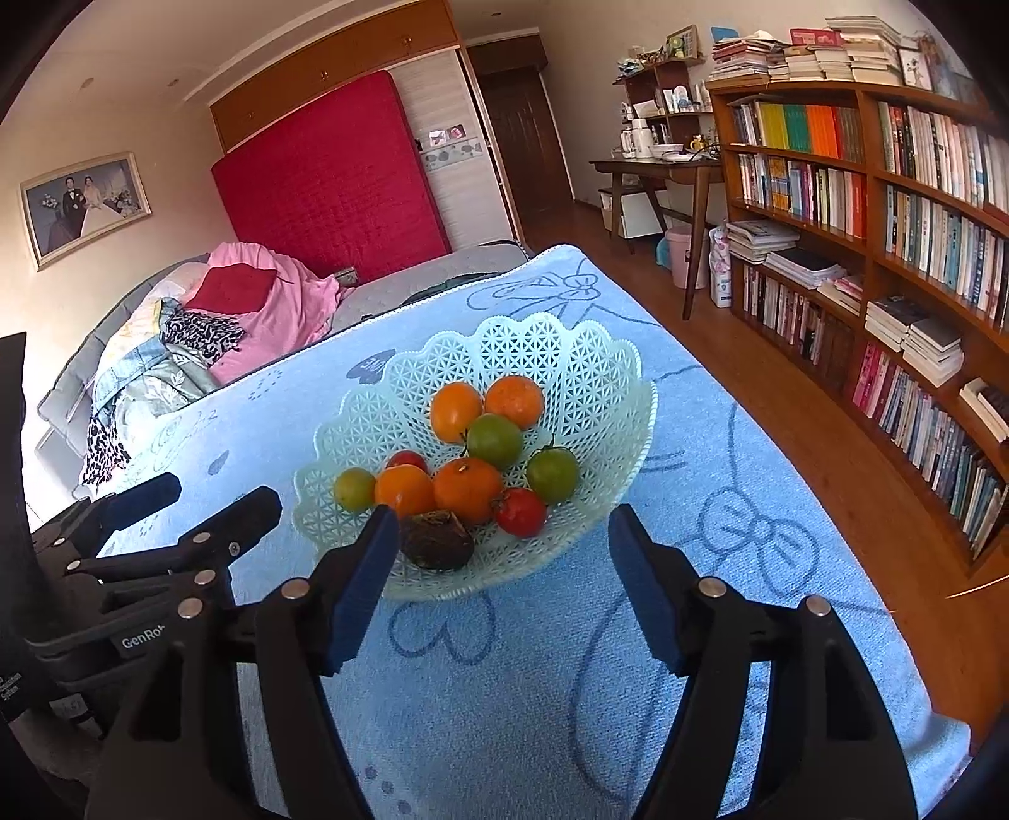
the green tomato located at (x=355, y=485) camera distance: 21.7 cm.
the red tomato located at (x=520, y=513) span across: 2.6 cm.
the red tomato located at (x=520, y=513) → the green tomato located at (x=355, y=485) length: 10.0 cm.
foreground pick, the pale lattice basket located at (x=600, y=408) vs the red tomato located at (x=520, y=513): The red tomato.
